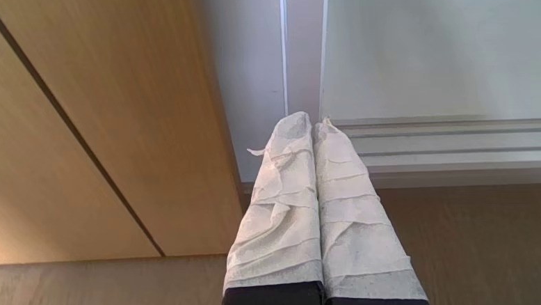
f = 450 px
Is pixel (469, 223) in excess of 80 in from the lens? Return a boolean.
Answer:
False
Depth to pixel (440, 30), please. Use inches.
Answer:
40.4
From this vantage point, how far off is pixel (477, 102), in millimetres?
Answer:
905
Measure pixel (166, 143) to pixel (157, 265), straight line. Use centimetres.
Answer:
39.9
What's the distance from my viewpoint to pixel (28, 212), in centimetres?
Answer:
62.6
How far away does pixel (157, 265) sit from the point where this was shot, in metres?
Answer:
0.828
